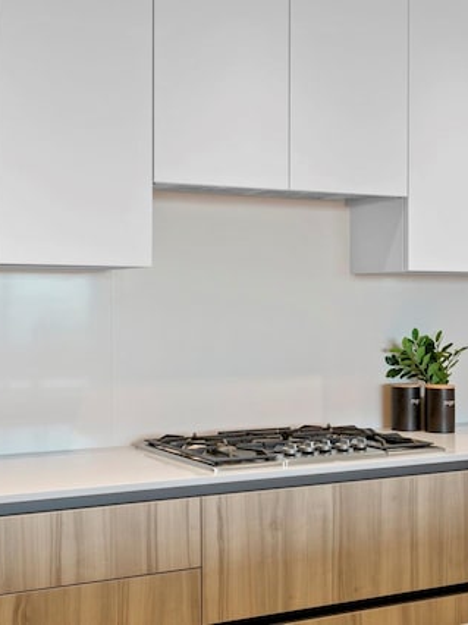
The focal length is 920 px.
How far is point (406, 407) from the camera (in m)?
3.072
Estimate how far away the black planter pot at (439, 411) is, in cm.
302.0
